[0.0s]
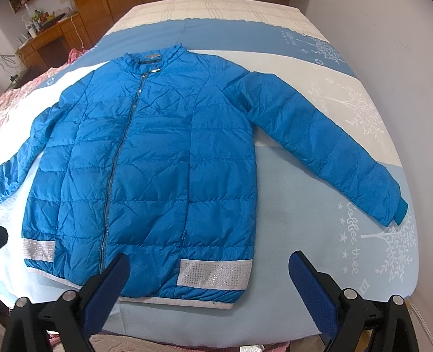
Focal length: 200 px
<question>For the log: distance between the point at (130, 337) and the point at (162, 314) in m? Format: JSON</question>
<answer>{"estimate_m": 0.063}</answer>
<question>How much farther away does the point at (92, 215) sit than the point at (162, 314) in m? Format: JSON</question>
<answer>{"estimate_m": 0.041}</answer>
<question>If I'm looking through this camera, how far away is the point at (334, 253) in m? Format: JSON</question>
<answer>{"estimate_m": 0.248}</answer>
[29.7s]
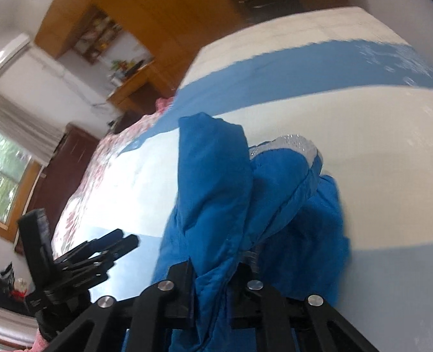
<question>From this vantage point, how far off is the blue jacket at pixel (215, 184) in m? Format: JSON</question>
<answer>{"estimate_m": 0.095}</answer>
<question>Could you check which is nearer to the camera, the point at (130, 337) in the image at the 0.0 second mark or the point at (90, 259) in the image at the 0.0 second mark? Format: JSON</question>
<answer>{"estimate": "point at (130, 337) in the image at the 0.0 second mark"}</answer>
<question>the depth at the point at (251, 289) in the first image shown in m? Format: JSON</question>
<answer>{"estimate_m": 0.228}</answer>
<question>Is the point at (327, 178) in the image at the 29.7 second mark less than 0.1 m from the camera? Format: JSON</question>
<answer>{"estimate": false}</answer>
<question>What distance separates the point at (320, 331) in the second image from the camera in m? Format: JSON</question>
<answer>{"estimate_m": 0.044}</answer>
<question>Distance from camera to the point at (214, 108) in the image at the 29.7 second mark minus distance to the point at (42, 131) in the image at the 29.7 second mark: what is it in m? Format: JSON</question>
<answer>{"estimate_m": -1.113}</answer>
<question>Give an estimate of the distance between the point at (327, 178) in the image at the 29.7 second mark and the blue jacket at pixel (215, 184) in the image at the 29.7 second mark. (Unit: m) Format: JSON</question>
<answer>{"estimate_m": 0.245}</answer>
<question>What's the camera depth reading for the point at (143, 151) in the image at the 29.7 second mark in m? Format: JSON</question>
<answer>{"estimate_m": 0.691}</answer>
